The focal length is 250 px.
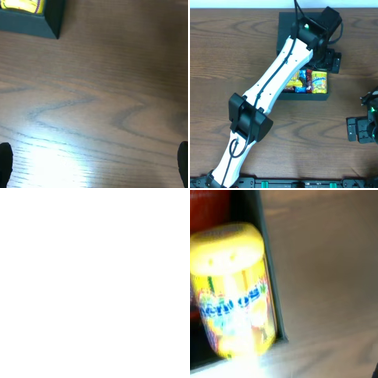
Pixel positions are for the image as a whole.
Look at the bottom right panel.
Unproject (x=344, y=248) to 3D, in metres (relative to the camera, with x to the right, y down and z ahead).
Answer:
(0.066, -0.040, 0.294)

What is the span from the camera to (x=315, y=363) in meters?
0.327

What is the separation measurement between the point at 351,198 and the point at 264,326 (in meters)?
0.173

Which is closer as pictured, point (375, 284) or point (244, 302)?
point (244, 302)

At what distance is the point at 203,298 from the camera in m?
0.167

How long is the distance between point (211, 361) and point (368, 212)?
0.738ft

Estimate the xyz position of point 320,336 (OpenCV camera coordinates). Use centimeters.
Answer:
(4.3, 6.4, 31.7)

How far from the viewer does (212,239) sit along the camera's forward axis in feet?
0.512

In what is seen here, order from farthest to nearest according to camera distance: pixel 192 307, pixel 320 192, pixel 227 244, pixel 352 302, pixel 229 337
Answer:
pixel 352 302 → pixel 320 192 → pixel 192 307 → pixel 229 337 → pixel 227 244

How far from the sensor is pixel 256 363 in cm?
29.8

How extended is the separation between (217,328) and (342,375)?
0.230 m

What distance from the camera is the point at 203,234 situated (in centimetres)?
16.1

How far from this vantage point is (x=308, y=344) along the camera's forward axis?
0.315 meters

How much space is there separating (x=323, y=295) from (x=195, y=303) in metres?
0.151

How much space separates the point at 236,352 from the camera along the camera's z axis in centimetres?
18.9

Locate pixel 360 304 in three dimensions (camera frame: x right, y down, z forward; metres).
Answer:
(0.092, 0.025, 0.324)

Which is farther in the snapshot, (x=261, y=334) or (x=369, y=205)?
(x=369, y=205)

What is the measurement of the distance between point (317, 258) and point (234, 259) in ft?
0.478

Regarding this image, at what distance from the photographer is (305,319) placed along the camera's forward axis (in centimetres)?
30.3

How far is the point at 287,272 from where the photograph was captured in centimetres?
27.8

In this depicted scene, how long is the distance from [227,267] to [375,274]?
21.6 centimetres

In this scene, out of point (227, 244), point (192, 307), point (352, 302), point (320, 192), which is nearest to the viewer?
point (227, 244)

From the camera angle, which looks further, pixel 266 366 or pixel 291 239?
pixel 266 366
